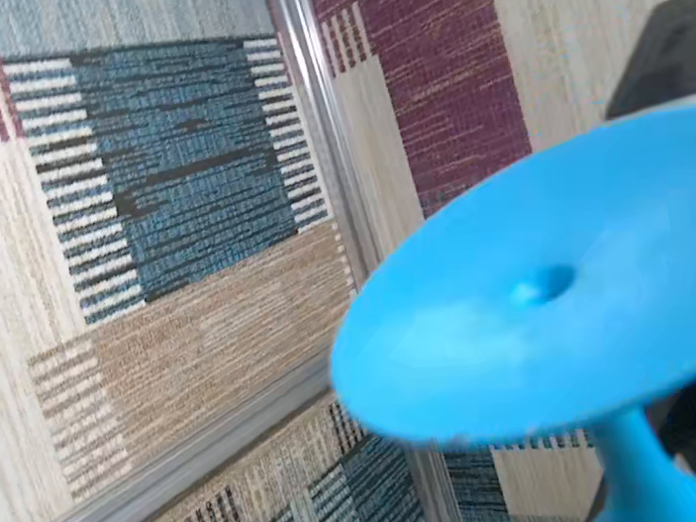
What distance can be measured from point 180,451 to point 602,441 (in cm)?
45.6

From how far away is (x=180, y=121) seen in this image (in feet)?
2.200

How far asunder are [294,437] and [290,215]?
0.791ft

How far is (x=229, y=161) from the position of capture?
726 millimetres

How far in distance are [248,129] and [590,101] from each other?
336 millimetres

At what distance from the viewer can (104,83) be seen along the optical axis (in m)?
0.596

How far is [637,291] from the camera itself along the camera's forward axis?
10.5cm

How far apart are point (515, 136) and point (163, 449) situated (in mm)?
475

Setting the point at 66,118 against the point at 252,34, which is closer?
the point at 66,118

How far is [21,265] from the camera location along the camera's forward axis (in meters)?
0.489

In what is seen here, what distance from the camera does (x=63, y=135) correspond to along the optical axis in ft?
1.790

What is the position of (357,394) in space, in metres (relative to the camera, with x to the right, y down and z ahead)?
(0.001, 0.021, 0.112)

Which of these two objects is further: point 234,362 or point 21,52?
point 234,362

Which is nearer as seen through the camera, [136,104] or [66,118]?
[66,118]

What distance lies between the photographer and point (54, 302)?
51.0cm

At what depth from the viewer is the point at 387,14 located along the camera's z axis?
814mm

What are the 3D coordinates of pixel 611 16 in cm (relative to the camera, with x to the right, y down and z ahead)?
(22.3, -19.9, 71.3)

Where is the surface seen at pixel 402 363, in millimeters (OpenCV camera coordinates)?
(8, 16, 115)

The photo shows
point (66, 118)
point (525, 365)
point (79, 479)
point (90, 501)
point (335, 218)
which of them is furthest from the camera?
point (335, 218)

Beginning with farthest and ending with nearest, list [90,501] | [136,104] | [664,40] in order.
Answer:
[136,104]
[90,501]
[664,40]

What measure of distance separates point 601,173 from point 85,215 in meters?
0.499

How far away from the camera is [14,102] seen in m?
0.511

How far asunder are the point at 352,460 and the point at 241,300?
0.254 m
